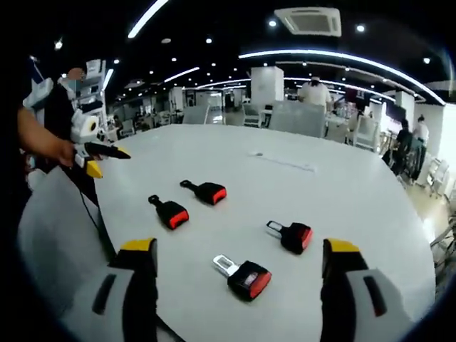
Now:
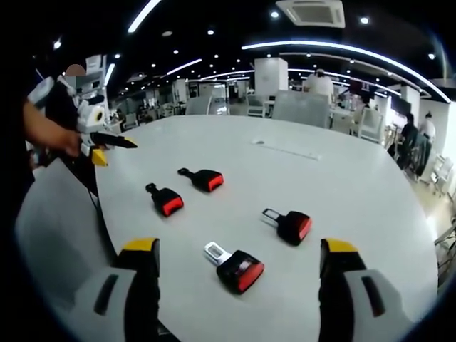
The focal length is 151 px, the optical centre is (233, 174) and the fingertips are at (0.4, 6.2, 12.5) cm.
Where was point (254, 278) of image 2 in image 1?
[263, 286]
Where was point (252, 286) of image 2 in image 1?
[261, 293]
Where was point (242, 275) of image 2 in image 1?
[252, 284]
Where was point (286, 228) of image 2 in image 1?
[289, 238]
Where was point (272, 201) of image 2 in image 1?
[274, 213]
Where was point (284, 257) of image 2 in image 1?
[288, 266]
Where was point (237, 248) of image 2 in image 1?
[246, 259]
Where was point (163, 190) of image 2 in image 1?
[168, 203]
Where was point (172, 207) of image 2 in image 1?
[178, 220]
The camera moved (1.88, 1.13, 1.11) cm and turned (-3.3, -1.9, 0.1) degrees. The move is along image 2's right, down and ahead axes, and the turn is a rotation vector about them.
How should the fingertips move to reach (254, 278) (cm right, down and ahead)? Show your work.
Match in image 1: (263, 286)
Lens distortion: too large to triangulate
Depth ≈ 15.3 cm
Right of the camera ≈ 2.6 cm
Down from the camera ≈ 12.8 cm
From the fingertips = (right, down, depth) - fingertips = (2.6, 12.8, 15.3) - (0.4, 6.2, 12.5) = (2.2, 6.6, 2.8) cm
Between the fingers? no
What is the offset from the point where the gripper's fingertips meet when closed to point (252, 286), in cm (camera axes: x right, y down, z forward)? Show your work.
Match in image 1: (261, 293)
Lens distortion: too large to triangulate
Depth ≈ 15.9 cm
Right of the camera ≈ 2.5 cm
Down from the camera ≈ 14.8 cm
From the fingertips = (right, down, depth) - fingertips = (2.5, 14.8, 15.9) - (0.4, 6.2, 12.5) = (2.1, 8.6, 3.4) cm
Between the fingers? no
